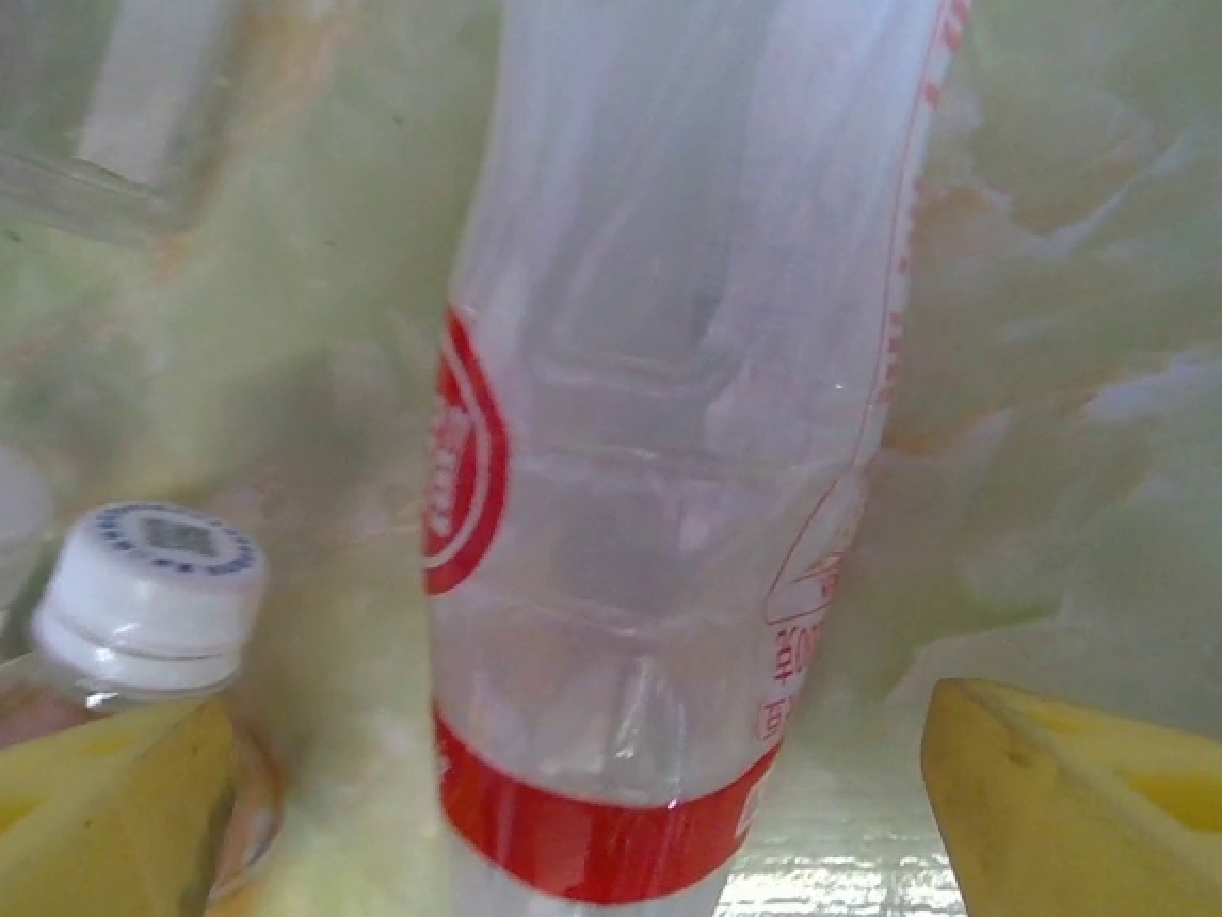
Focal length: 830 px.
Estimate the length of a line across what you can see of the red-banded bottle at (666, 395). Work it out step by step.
True size ≈ 5.1 cm
Opposite edges: (440, 361), (881, 428)
Size in the image = √((881 - 440)² + (428 - 361)²) = 446 px
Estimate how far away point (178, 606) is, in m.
0.119
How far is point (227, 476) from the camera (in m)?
0.168
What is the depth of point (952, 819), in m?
0.088
